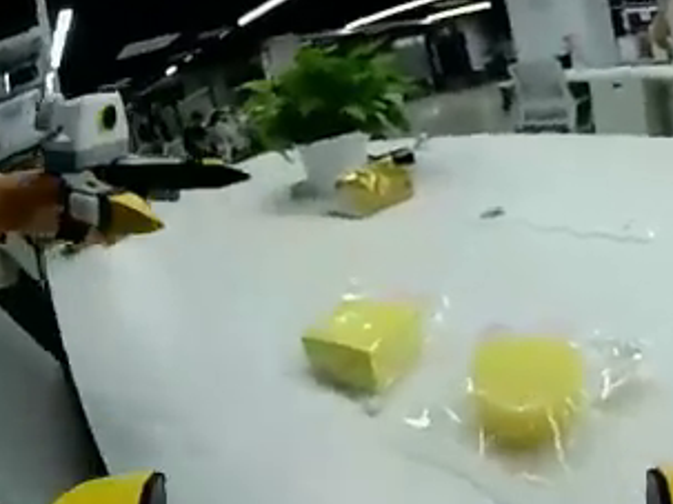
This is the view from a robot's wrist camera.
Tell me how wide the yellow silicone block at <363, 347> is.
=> roughly 3.8 inches
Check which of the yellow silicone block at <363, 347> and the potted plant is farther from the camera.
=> the potted plant
